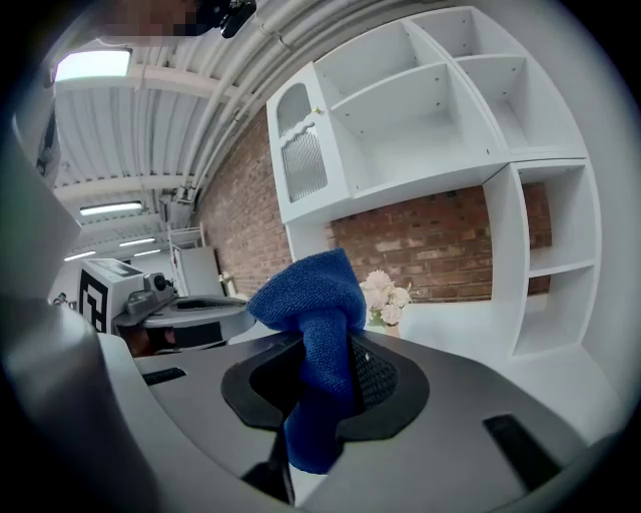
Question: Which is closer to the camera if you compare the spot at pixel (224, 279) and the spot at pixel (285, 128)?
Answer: Closer: the spot at pixel (285, 128)

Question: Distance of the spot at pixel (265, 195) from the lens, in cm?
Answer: Its depth is about 111.1 centimeters.

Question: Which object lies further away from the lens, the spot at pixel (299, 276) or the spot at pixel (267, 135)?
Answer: The spot at pixel (267, 135), I'd say.

